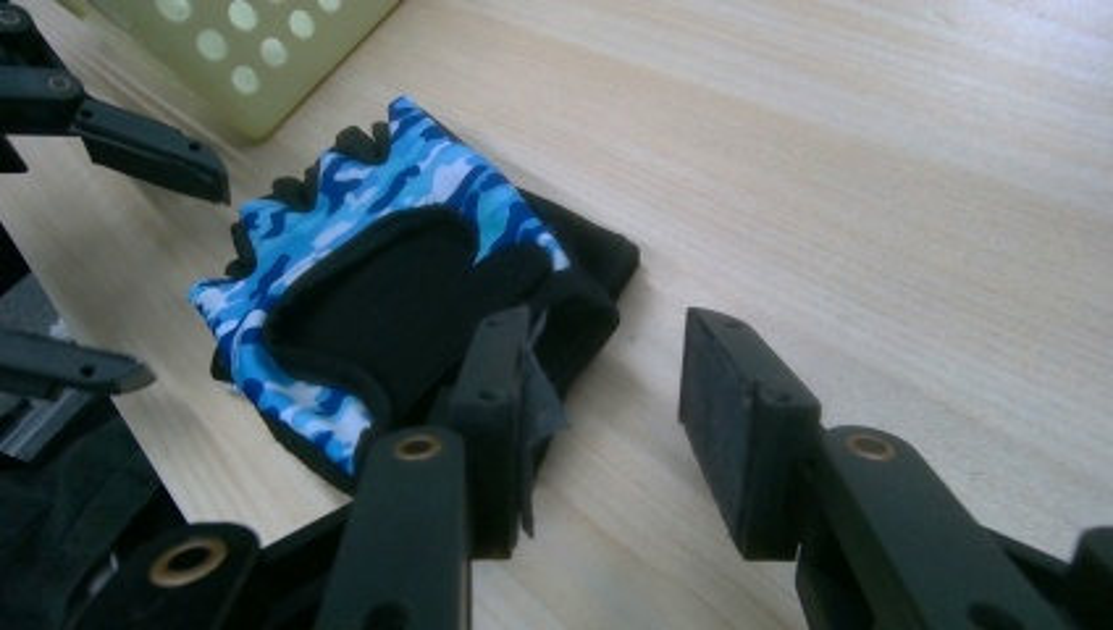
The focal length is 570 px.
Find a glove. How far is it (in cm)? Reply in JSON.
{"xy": [400, 245], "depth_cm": 14.2}
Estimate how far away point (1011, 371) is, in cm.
11.4
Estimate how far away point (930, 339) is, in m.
0.12
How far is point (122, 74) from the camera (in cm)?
29.0
